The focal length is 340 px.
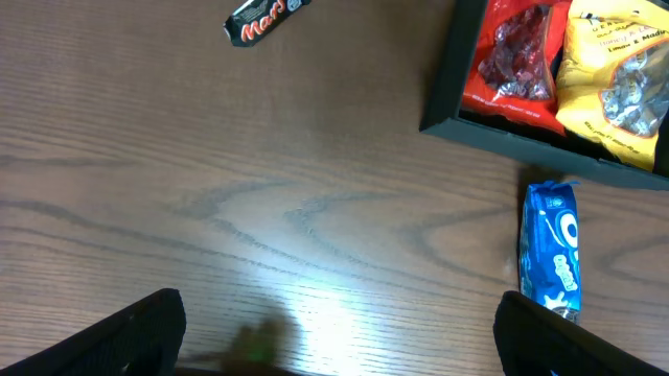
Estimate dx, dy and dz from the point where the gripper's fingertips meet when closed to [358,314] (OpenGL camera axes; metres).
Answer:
(0.021, -0.090, -0.234)

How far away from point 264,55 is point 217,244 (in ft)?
0.602

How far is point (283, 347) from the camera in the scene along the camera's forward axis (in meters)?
0.329

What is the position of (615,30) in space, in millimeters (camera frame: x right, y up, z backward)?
(229, 130, -277)

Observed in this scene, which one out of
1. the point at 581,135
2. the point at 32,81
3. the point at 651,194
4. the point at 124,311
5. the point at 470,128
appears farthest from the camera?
the point at 651,194

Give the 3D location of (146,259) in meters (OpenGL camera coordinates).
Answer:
(-0.181, -0.068, -0.320)

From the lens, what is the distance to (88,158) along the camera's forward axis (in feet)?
1.032

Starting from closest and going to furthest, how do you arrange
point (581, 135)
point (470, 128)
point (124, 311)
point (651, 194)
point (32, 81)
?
point (124, 311), point (470, 128), point (581, 135), point (32, 81), point (651, 194)

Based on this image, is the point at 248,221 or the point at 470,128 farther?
the point at 248,221

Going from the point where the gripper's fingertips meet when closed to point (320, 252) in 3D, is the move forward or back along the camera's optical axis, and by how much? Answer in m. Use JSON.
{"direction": "forward", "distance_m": 0.231}

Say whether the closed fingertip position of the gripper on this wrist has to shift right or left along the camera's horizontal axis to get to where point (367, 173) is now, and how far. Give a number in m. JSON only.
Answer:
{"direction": "right", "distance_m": 0.030}

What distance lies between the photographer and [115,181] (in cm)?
31.6

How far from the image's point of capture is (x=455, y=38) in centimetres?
29.3

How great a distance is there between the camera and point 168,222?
1.049ft

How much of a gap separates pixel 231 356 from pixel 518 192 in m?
0.322

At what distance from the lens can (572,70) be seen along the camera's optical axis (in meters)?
0.291

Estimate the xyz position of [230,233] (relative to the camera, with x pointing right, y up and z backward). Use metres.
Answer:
(-0.101, -0.043, -0.322)

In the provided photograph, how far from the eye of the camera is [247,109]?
317 millimetres

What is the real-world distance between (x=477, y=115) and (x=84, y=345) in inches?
11.94

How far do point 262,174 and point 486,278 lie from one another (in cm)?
24.0

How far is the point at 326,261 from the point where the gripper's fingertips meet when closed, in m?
0.234

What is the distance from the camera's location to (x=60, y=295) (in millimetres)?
319

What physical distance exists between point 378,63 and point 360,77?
0.023 metres

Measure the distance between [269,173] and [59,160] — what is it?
19.6 cm

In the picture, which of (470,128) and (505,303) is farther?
(470,128)

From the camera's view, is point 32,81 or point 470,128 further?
point 32,81

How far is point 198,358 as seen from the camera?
0.326 meters
